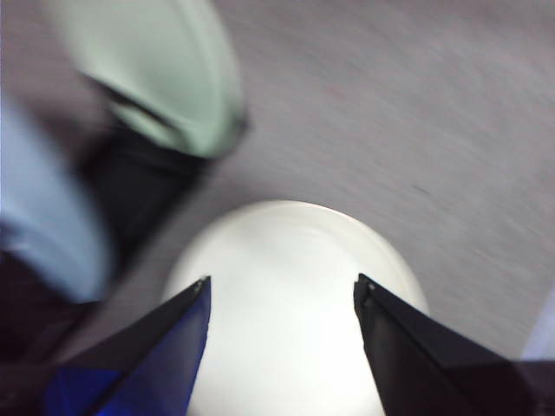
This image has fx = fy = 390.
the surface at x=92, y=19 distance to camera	355 millimetres
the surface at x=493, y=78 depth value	411 millimetres
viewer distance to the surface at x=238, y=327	339 millimetres
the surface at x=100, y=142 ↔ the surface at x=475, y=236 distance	389 millimetres
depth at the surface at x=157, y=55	349 millimetres
